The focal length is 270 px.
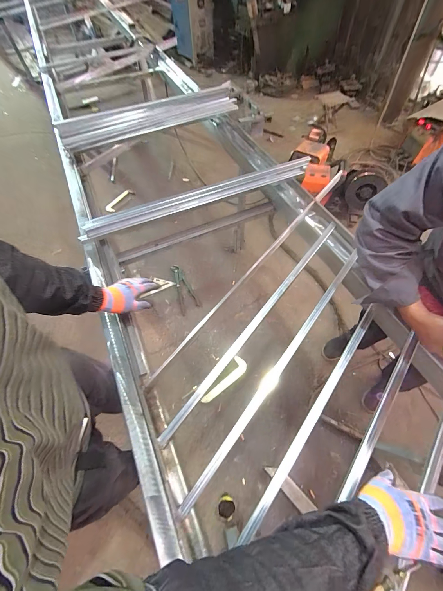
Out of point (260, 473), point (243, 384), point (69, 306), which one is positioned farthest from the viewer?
point (243, 384)

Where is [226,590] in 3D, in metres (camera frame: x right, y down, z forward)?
(0.005, 0.284, 0.258)

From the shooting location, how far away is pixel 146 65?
5.616 feet

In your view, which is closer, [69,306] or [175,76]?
[69,306]

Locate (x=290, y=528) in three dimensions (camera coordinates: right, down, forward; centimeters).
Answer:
(9.5, 31.9, 36.7)

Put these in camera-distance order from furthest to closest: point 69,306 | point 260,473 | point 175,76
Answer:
point 175,76, point 260,473, point 69,306

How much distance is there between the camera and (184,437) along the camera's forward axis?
1263 mm

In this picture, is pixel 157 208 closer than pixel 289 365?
Yes

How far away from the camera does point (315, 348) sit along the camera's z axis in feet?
4.760

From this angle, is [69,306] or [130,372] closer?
[69,306]

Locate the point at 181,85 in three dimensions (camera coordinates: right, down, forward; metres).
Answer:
(-0.223, -1.175, 1.502)

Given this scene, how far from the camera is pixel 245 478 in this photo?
1.161 m

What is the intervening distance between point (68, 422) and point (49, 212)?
101.09 inches

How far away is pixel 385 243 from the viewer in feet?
1.939

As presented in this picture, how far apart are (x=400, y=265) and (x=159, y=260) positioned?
1411 millimetres

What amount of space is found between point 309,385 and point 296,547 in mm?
1095

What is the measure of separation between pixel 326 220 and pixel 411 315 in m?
0.504

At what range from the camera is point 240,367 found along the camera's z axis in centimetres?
141.5

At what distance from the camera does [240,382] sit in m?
1.384

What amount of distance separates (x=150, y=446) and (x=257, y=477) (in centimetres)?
81.4

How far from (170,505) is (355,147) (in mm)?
2839

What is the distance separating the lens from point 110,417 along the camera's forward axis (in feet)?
4.131

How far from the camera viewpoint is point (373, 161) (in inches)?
92.15
